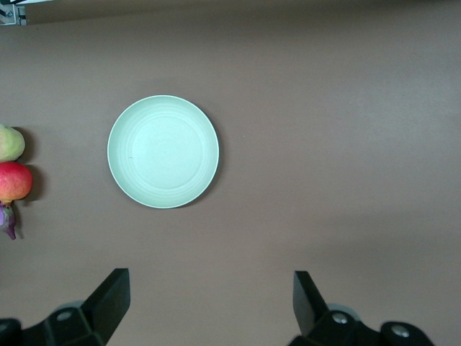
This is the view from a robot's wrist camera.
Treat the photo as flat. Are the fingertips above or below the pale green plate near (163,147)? Below
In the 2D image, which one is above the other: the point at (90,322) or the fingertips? The fingertips
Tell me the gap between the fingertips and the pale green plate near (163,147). Approximately 447 mm
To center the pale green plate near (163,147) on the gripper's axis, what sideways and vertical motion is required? Left: 127 mm, up: 66 mm
